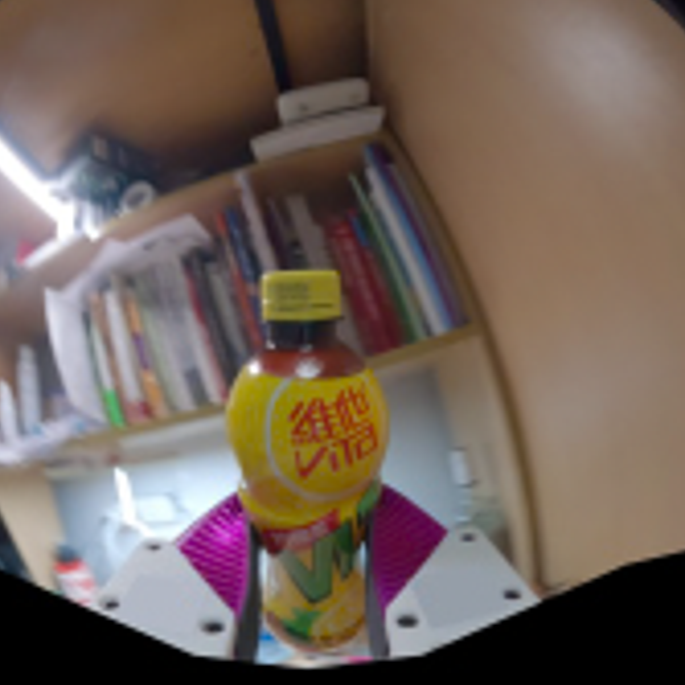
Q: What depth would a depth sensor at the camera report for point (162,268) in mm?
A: 538 mm
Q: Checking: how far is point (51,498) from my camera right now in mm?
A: 624 mm
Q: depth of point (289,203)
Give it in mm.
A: 526 mm
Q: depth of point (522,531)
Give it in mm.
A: 401 mm
